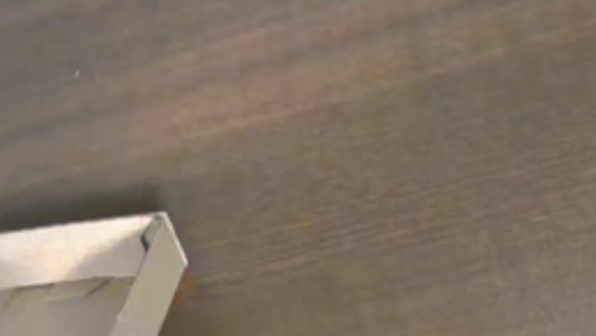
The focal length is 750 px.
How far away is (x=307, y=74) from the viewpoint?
500 mm

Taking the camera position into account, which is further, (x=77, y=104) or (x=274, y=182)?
(x=77, y=104)

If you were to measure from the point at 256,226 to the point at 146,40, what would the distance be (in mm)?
153

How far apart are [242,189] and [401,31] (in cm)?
14.4

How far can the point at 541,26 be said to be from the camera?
1.508 feet

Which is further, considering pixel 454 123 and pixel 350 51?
pixel 350 51

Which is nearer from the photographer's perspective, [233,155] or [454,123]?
[454,123]

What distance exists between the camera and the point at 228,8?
1.733 feet

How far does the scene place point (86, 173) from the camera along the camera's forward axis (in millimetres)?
530

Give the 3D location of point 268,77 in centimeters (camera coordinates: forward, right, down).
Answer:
(50.8, -1.6, -5.9)

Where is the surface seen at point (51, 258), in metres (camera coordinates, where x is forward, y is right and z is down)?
(0.487, -0.144, 0.056)

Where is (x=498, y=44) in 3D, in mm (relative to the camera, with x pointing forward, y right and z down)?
(465, 127, -79)

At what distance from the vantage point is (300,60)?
50.4cm

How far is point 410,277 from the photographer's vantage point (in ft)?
1.470

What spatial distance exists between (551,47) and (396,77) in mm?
100

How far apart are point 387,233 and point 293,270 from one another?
6.3 centimetres

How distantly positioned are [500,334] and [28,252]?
286mm

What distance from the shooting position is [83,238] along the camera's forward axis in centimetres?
47.9

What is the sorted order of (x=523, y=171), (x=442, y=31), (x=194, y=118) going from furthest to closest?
(x=194, y=118)
(x=442, y=31)
(x=523, y=171)

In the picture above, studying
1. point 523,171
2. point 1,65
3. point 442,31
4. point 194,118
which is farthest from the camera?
point 1,65

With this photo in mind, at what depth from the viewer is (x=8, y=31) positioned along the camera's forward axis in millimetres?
575

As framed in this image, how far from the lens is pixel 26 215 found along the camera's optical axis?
53.6 centimetres

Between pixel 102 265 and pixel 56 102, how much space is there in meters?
0.124
